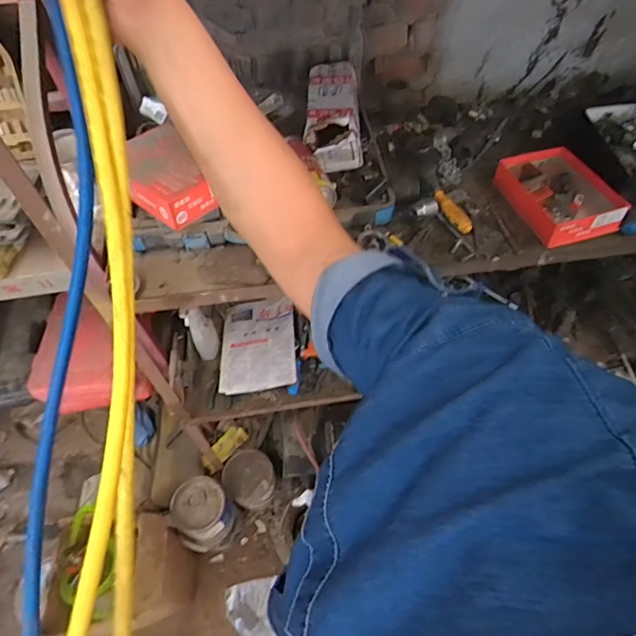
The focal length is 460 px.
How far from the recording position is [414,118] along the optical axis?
101.1 centimetres

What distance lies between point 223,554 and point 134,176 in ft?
3.884

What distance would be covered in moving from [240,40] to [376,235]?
48.2 centimetres

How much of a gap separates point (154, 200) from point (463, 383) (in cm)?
63.4

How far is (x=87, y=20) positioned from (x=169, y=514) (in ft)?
4.250

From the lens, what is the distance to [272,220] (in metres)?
0.392

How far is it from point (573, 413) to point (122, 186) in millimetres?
320

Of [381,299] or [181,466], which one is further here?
[181,466]

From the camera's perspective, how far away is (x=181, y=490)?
133.4cm

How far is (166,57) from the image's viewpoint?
1.069 ft

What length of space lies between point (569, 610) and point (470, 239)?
718 millimetres

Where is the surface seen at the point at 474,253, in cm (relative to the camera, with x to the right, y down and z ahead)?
(28.4, -11.8, 81.8)

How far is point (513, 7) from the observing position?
915 mm

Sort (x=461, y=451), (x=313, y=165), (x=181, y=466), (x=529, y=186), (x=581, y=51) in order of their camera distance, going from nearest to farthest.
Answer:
(x=461, y=451), (x=313, y=165), (x=529, y=186), (x=581, y=51), (x=181, y=466)

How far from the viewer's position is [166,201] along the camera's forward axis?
0.712 metres

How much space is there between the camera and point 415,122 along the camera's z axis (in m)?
1.010

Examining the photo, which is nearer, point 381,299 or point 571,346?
point 381,299

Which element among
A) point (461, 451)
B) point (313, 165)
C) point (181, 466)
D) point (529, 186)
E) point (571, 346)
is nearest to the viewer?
point (461, 451)

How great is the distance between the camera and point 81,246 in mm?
386

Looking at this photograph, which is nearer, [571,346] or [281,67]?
[281,67]

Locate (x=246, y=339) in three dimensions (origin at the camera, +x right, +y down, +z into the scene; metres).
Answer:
(-0.192, 0.055, 1.234)

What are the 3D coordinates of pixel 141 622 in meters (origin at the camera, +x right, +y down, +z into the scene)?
(-0.413, 0.713, 1.104)

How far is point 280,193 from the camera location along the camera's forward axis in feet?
1.253
